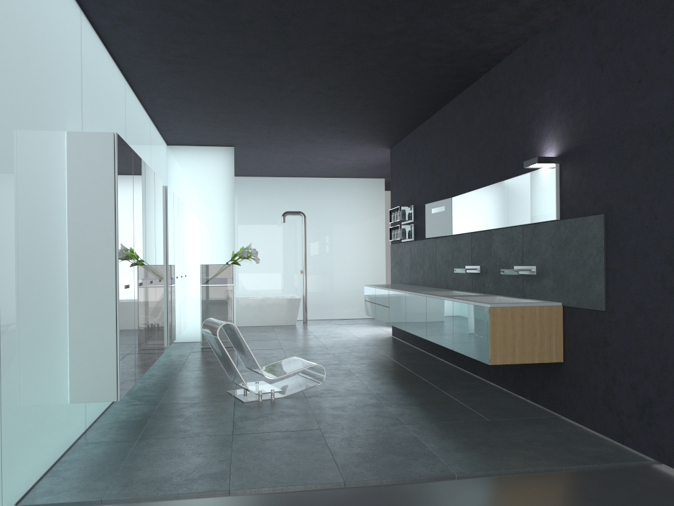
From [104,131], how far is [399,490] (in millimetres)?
4638

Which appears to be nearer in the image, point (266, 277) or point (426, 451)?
point (426, 451)

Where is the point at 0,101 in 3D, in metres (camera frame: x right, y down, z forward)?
(-2.00, -0.97, 3.47)

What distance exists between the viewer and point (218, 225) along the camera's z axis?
445 inches

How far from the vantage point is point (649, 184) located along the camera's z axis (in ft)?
14.1

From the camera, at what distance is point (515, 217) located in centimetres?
636

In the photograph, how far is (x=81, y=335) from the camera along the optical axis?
4.76 m

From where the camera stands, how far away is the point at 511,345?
5.40 meters

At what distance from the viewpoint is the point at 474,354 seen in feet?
18.7

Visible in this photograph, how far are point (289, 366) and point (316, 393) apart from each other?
1.44 ft

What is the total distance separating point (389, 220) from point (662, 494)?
7.64m

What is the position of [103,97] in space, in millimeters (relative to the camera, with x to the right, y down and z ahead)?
(-2426, -1744, 6066)

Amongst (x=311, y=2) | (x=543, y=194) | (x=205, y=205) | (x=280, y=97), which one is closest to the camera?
(x=311, y=2)

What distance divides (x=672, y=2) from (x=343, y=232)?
1176 centimetres

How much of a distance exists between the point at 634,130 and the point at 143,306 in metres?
4.74

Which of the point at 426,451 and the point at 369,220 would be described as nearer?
the point at 426,451

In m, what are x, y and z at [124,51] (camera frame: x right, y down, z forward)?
(-2.29, -2.31, 6.30)

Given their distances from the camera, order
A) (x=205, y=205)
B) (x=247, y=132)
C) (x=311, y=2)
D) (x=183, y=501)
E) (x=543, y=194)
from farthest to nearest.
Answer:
(x=205, y=205), (x=247, y=132), (x=543, y=194), (x=311, y=2), (x=183, y=501)

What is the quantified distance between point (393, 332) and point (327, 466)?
24.8 feet

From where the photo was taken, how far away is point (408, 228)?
10231 mm

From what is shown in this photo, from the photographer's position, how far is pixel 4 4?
11.6 feet

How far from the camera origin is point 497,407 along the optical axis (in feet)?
19.4

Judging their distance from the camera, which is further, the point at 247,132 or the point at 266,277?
the point at 266,277
